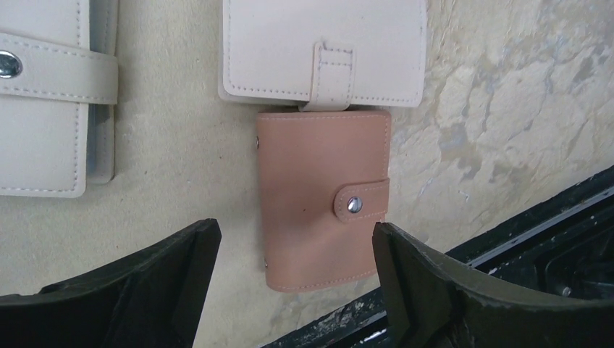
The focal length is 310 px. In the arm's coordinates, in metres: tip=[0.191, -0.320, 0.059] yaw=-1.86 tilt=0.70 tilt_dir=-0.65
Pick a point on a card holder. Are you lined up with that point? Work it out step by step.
Card holder: pixel (319, 195)
Going straight down, the gripper lands at: (284, 211)
Error right in the picture ≈ 0.019 m
Error up in the picture ≈ 0.008 m
Picture right, in the arm's axes = (cos(yaw), sin(yaw)) = (cos(-1.86), sin(-1.86)) = (-0.285, -0.958)
Picture up, in the arm's axes = (-sin(yaw), cos(yaw)) = (0.958, -0.285)
Move = error right × picture right + error up × picture up = 0.019 × (-0.285, -0.958) + 0.008 × (0.958, -0.285) = (0.002, -0.020) m
Target = tip + move = (0.191, -0.320) + (0.002, -0.020) = (0.193, -0.340) m
Distance to move = √(0.002² + (-0.020)²) = 0.02010 m
Lined up (within 0.02 m)? 0.02010 ≥ 0.02, so no
